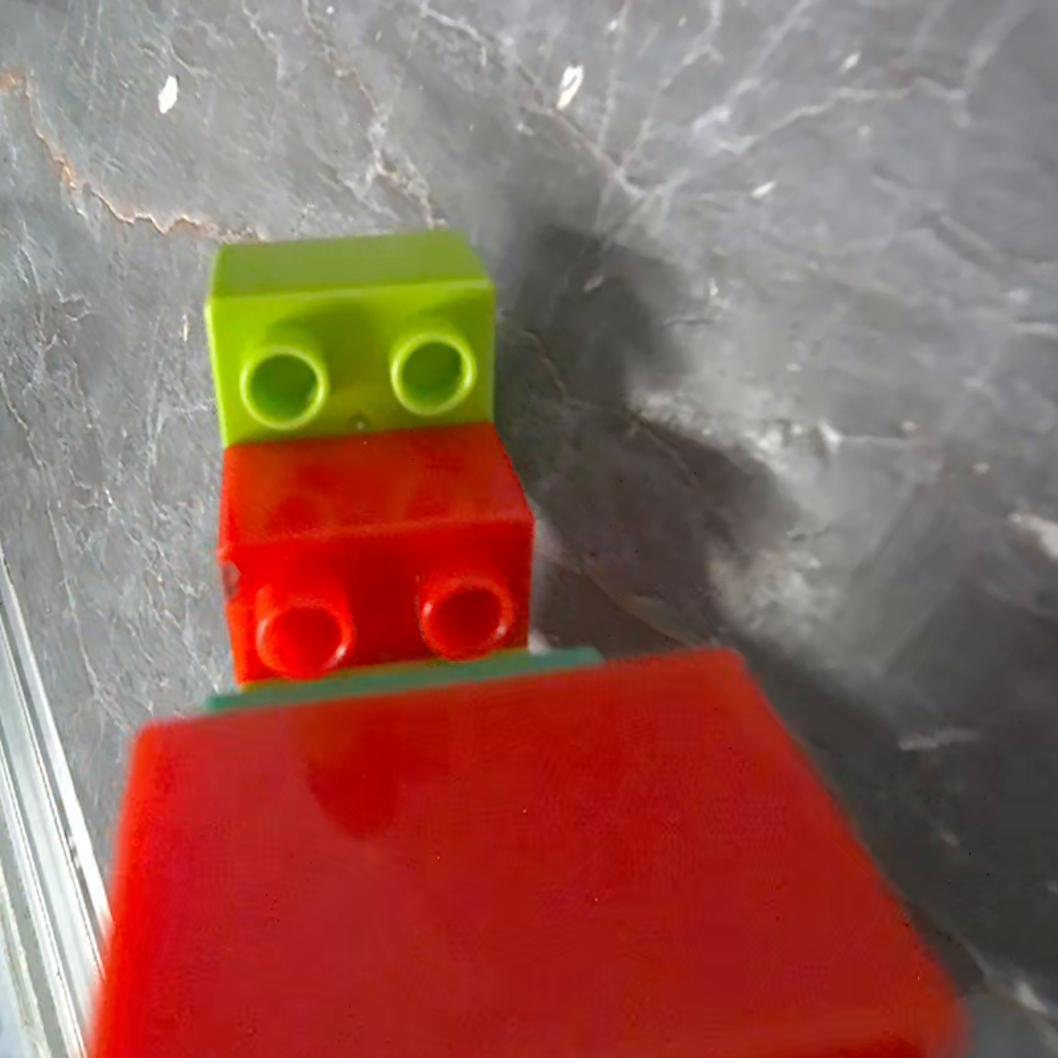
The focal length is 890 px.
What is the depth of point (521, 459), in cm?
12.1
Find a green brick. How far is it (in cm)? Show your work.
Pixel: (347, 325)
Edges: (211, 347), (492, 322)
Apparent size = √((492 − 211)² + (347 − 322)²) = 282 px
Real size ≈ 3.1 cm
Depth = focal length × real size / apparent size = 890 × 3.1 / 282 = 9.8 cm
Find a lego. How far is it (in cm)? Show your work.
Pixel: (373, 534)
Edges: (222, 566), (532, 540)
Apparent size = √((532 − 222)² + (566 − 540)²) = 311 px
Real size ≈ 3.2 cm
Depth = focal length × real size / apparent size = 890 × 3.2 / 311 = 9.2 cm
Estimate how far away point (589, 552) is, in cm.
11.3
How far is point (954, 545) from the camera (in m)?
0.083
